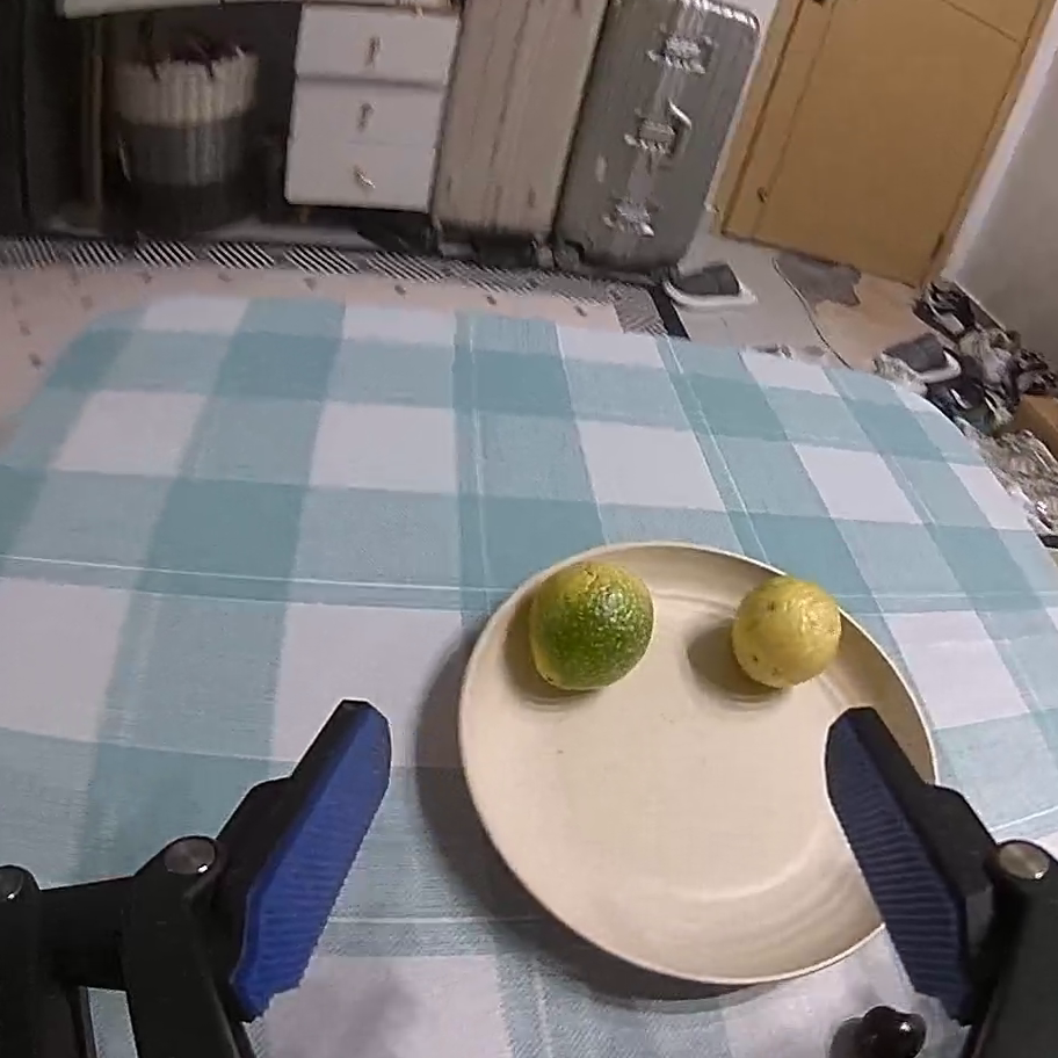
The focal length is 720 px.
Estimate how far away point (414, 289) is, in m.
1.575
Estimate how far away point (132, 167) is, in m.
1.277
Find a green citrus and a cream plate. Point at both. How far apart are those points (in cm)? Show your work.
Green citrus: at (591, 615), depth ≈ 29.0 cm
Cream plate: at (661, 809), depth ≈ 28.3 cm
Offset in the image plane ≈ 8.8 cm
Depth offset = 29.0 - 28.3 = 0.7 cm
Total distance = √(offset in the image plane² + depth offset²) = √(8.8² + 0.7²) = 8.8 cm
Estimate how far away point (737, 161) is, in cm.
209.3
